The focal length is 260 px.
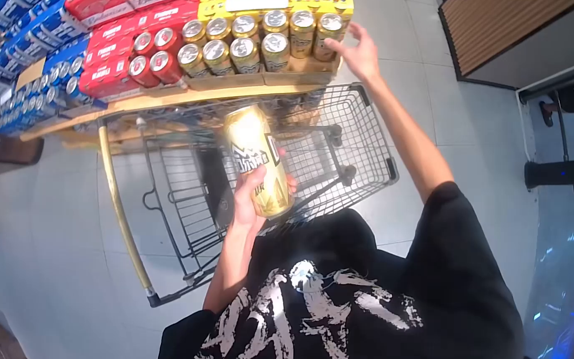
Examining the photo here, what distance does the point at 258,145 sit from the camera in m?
0.358

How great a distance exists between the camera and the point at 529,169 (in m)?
1.290

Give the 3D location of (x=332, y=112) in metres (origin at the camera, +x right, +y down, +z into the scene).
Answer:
(0.178, -0.269, 0.993)

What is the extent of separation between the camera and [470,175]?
153.6 cm

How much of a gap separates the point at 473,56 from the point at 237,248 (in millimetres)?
1630

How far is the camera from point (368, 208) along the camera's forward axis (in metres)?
1.470

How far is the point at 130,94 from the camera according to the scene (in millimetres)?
629

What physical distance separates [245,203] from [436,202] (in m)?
0.292

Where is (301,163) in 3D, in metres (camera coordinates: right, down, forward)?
(0.057, -0.067, 1.039)

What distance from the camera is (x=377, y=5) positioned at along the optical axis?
5.897 ft

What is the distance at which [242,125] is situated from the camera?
1.146 ft

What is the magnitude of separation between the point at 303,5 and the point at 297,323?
642 millimetres

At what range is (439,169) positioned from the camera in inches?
14.42

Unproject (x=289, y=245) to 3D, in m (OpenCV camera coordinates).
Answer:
(0.004, 0.144, 0.548)

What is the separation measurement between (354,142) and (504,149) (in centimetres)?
134.6

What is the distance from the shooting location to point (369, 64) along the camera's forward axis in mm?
418

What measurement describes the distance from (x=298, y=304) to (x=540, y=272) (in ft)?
7.983

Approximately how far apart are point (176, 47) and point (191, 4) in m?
0.129
